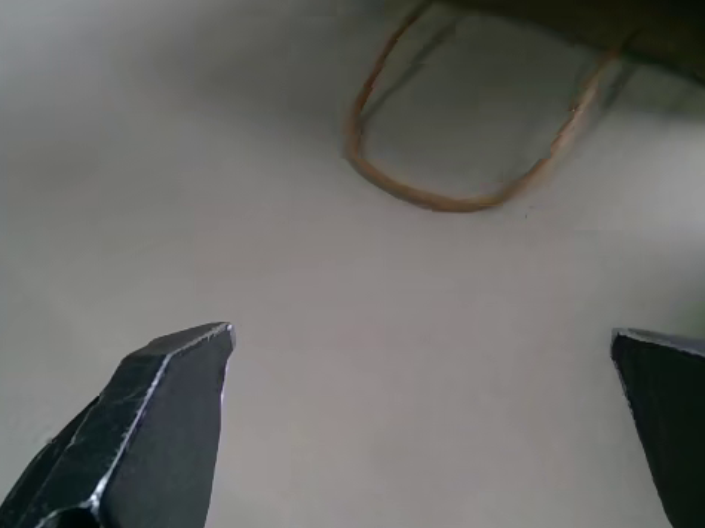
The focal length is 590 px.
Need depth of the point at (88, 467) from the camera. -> The depth is 6.1 centimeters.
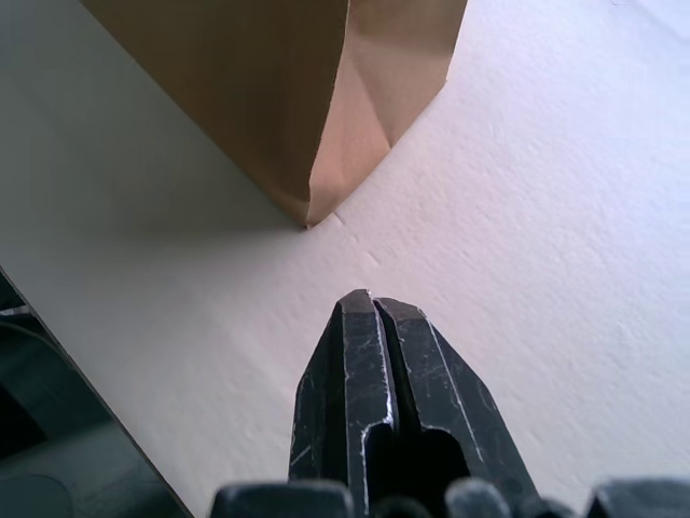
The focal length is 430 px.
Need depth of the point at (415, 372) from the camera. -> The depth is 6.6 centimeters.
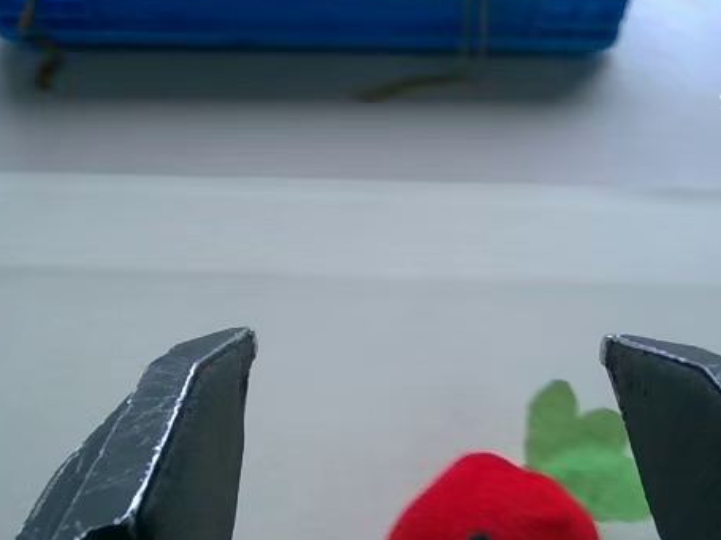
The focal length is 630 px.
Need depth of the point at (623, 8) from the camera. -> The depth is 31.9 centimeters.
